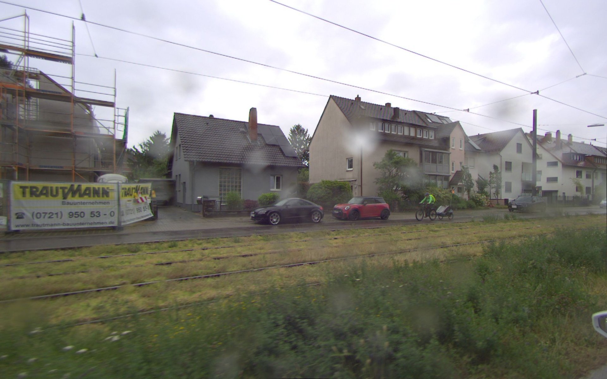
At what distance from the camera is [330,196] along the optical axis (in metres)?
23.5

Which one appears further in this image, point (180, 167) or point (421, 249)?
point (180, 167)

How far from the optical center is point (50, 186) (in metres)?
12.1

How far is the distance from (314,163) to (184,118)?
16311mm

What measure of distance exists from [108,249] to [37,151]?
51.3 ft

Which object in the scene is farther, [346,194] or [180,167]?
[180,167]

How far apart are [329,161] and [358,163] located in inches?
183

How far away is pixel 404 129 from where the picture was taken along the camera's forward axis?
34.5 m

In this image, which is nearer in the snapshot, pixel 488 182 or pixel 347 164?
pixel 347 164

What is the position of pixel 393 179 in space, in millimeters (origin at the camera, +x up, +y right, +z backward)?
(1101, 7950, -28296)

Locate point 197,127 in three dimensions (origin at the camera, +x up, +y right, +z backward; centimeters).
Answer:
(510, -892, -2553)

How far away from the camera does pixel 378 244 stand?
9.01 metres

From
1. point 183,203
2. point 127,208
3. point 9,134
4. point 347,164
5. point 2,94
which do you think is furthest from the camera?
point 347,164

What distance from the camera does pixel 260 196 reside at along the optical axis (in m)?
20.9

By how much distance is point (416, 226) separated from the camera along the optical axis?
14.1 metres

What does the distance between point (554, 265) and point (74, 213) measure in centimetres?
1541

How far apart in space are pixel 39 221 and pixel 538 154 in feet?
220

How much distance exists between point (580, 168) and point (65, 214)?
240 ft

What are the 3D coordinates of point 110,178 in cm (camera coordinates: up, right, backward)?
(60, -942, -1504)

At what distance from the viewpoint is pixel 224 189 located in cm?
2419

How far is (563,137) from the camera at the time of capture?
62.7m

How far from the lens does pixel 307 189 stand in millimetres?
24240

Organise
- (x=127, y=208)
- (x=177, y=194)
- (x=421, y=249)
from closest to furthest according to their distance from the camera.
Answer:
1. (x=421, y=249)
2. (x=127, y=208)
3. (x=177, y=194)
